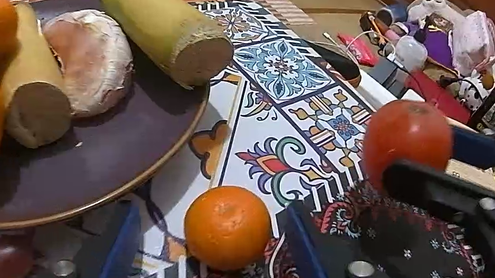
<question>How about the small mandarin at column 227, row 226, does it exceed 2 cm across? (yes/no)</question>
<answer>Yes.</answer>
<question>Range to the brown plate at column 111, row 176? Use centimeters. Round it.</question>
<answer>I'd say 12 cm.</answer>
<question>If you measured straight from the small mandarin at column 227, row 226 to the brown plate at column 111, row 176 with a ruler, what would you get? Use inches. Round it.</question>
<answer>roughly 2 in</answer>
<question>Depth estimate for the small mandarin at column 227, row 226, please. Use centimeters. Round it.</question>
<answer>Roughly 11 cm.</answer>
